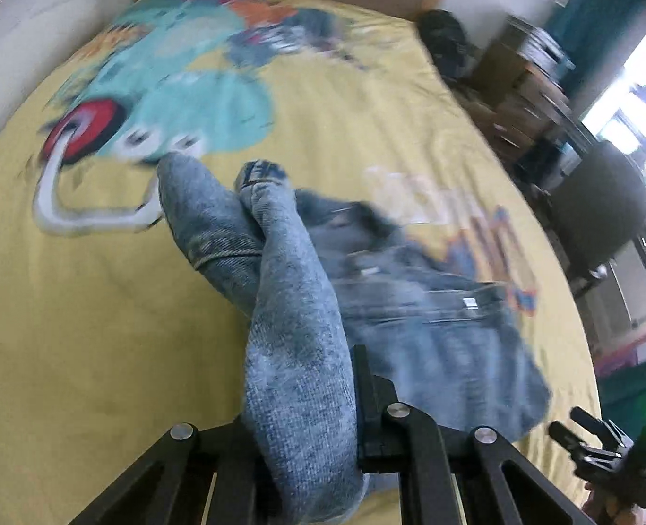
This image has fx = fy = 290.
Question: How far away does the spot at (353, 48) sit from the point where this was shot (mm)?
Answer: 851 millimetres

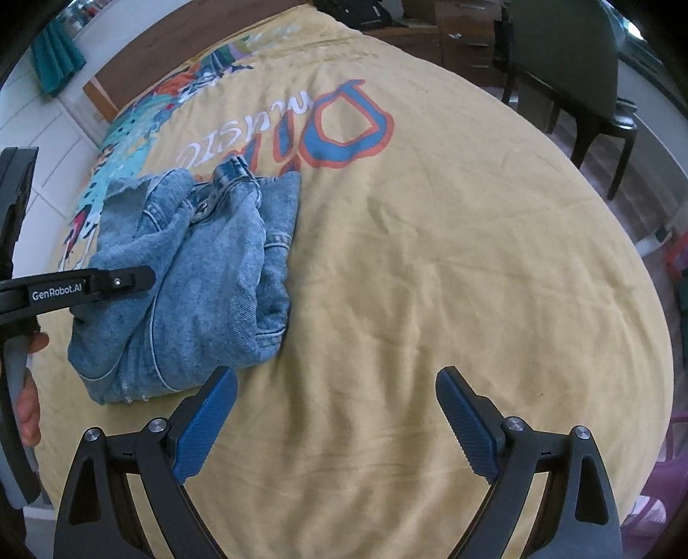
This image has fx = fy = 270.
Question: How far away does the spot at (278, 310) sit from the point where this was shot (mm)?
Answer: 192 millimetres

